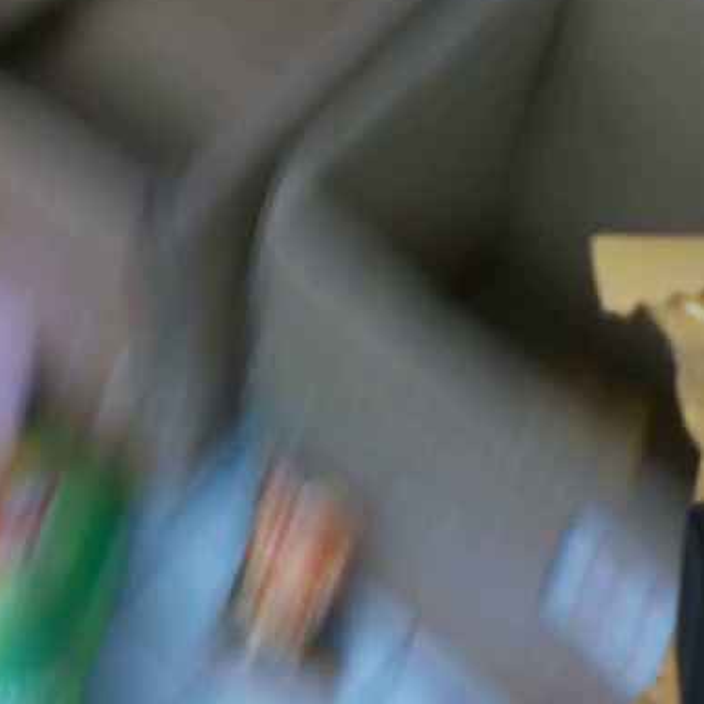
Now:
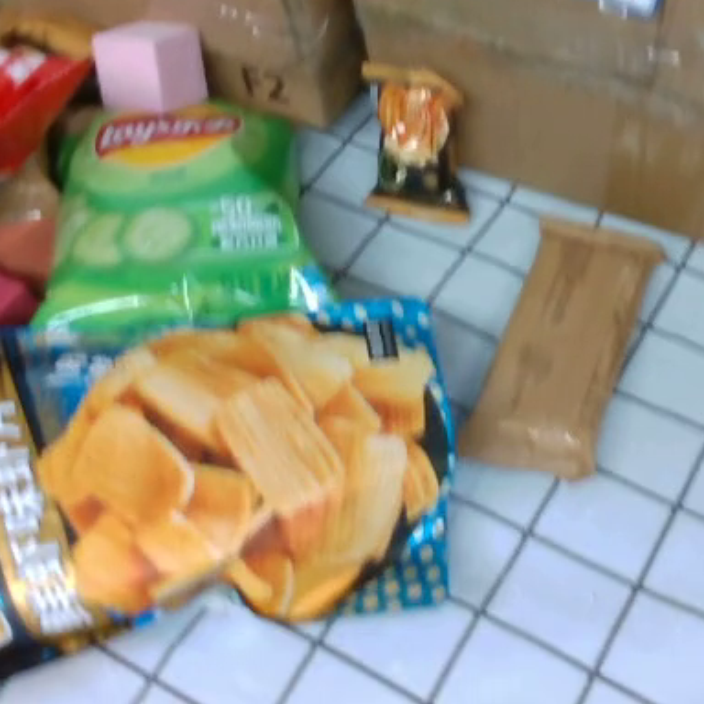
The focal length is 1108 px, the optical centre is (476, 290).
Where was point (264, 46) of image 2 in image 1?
[113, 398]
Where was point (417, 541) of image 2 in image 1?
out of view
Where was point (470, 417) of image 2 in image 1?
out of view
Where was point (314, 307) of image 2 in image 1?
out of view
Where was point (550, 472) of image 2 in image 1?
out of view
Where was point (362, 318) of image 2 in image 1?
out of view
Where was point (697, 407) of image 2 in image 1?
out of view
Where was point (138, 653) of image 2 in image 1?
out of view
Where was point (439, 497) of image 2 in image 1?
out of view
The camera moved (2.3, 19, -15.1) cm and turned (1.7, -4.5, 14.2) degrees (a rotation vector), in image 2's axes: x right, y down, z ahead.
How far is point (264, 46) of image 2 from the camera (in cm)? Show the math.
In image 1: (113, 398)
Lens distortion: small
Corrected for the turn = (113, 398) rotated by (-1.7, 4.5, -14.2) degrees = (246, 502)
Parallax in y = 502 - 46 = 456 px
Pixels from centre = 502 - 290 = 212 px
Depth = (focal length · move down - pixels from centre · move ahead) / parallax = (1108 · 19 - 212 · (-15.1)) / 456 = (21052 - (-3201.2)) / 456 = 24253.2 / 456 = 53.2 cm
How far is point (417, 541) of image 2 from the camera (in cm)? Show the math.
In image 1: out of view, so can't triangulate
Depth by eye ≈ 43.2 cm
